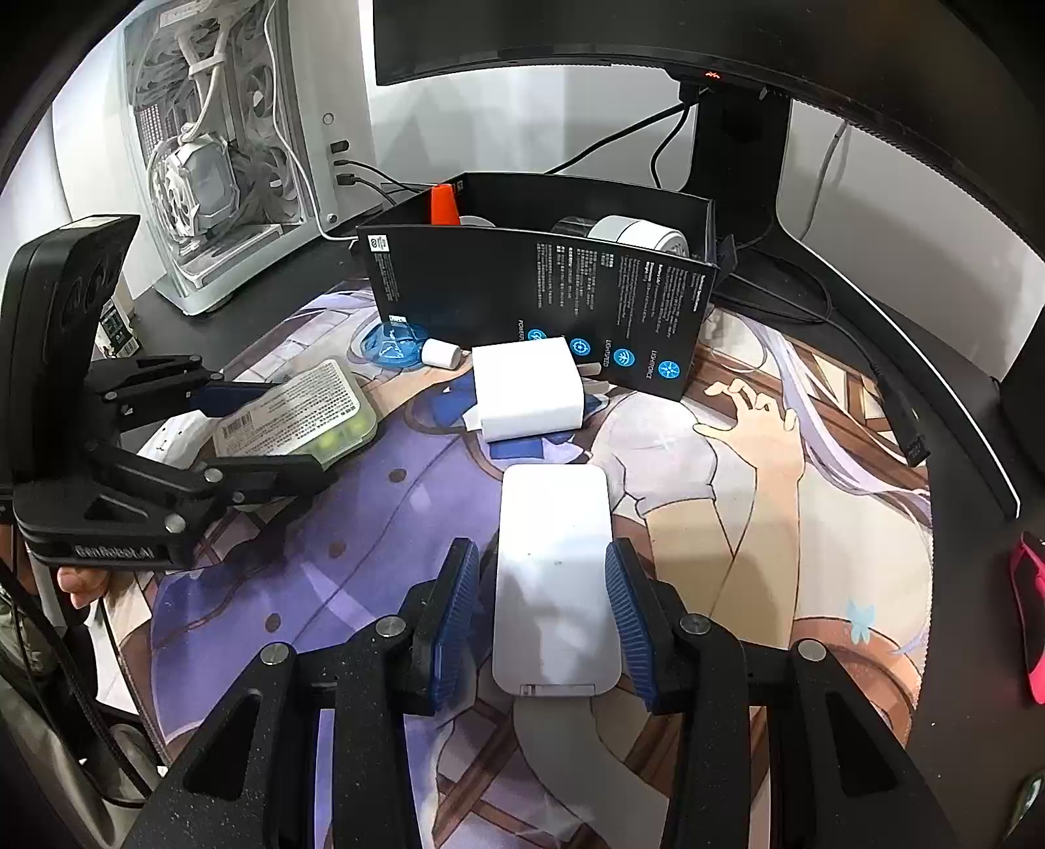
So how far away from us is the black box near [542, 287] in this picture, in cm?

Close to 16.5 cm.

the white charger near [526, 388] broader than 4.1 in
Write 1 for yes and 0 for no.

0

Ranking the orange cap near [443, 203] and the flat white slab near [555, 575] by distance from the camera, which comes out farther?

The orange cap.

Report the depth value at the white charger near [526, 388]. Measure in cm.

Maybe 15.6 cm.

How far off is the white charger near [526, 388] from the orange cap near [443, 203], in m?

Somewhere around 0.105 m.

